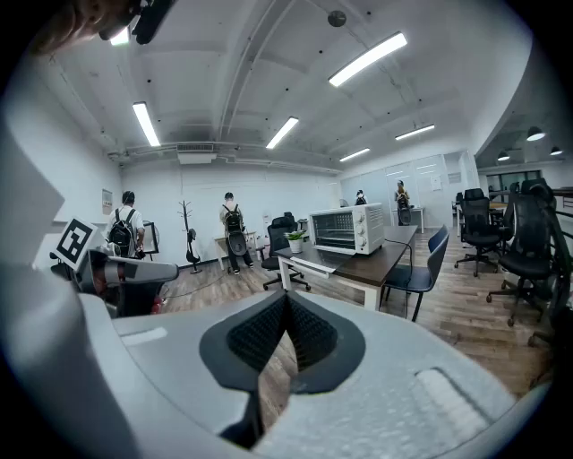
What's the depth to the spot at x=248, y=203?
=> Roughly 398 cm
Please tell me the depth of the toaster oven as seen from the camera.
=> Roughly 72 cm
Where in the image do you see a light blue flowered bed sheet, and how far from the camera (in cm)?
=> I'd need a view that shows the light blue flowered bed sheet, and this one doesn't.
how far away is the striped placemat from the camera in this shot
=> I can't spot any striped placemat.
